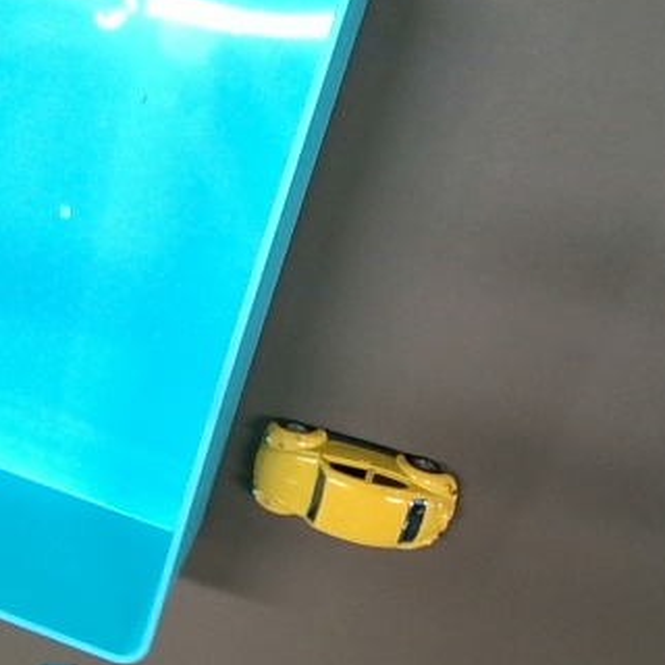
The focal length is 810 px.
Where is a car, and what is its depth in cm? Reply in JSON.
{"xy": [358, 489], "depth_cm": 39.8}
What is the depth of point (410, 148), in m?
0.374
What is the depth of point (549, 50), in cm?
35.4
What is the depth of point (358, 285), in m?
0.398
